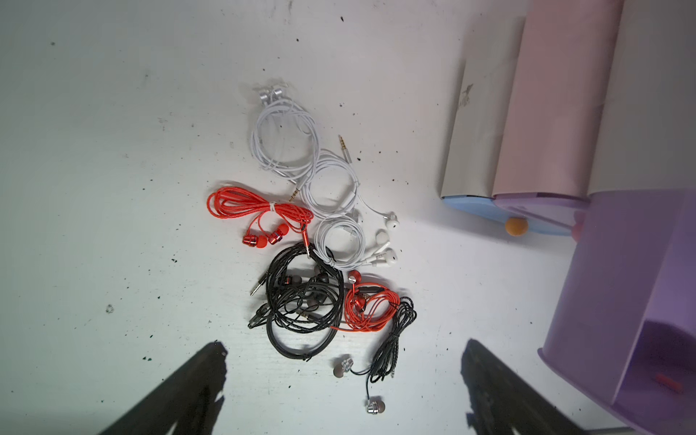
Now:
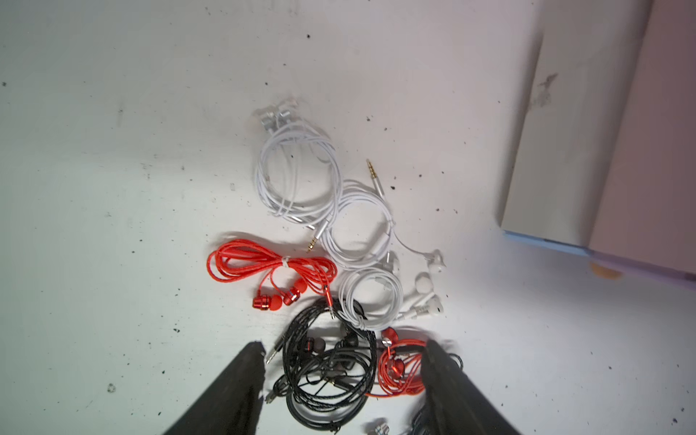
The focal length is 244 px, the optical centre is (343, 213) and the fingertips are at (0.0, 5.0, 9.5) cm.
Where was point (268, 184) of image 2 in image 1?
[261, 145]
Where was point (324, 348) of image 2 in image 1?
[301, 281]
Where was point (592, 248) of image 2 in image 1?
[493, 195]
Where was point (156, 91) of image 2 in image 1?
[175, 64]
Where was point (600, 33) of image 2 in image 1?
[494, 56]
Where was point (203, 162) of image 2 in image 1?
[209, 122]
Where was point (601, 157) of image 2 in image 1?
[496, 134]
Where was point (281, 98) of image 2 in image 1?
[274, 82]
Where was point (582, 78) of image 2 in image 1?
[486, 85]
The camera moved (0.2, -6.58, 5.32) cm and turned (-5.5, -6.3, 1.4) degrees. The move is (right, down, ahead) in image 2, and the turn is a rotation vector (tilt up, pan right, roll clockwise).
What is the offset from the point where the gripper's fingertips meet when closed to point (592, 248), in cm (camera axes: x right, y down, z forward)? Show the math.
Match in image 1: (493, 195)
Lens distortion: small
Corrected for the turn = (493, 195) rotated by (5.5, 6.3, -1.4) degrees = (534, 164)
Parallax in y = 164 - 248 = -84 px
Pixels from centre = 164 - 213 = -49 px
Depth = (focal length * move down - pixels from centre * move ahead) / parallax = (244 * (-6.58) - (-49) * 5.32) / (-84) = (-1605.52 - (-260.68)) / (-84) = -1344.84 / (-84) = 16.0 cm
Right of the camera = (x - centre x) * depth / focal length = (592 - 343) * 16.0 / 244 = 16.3 cm
Down from the camera = (y - centre y) * depth / focal length = (248 - 213) * 16.0 / 244 = 2.3 cm
Offset = (right, down, depth) - fingertips = (16.3, 2.3, 16.0) - (0.0, 5.0, 9.5) = (16.3, -2.7, 6.5) cm
Is that point where the fingertips would close? no
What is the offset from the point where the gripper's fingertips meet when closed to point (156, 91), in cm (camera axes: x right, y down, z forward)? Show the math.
Match in image 1: (175, 64)
Lens distortion: small, but non-square pixels can throw off triangulation
Estimated depth ≈ 17.7 cm
Right of the camera ≈ -13.6 cm
Down from the camera ≈ -8.3 cm
Offset = (right, down, depth) - fingertips = (-13.6, -8.3, 17.7) - (0.0, 5.0, 9.5) = (-13.6, -13.3, 8.2) cm
Is that point where the fingertips would close? no
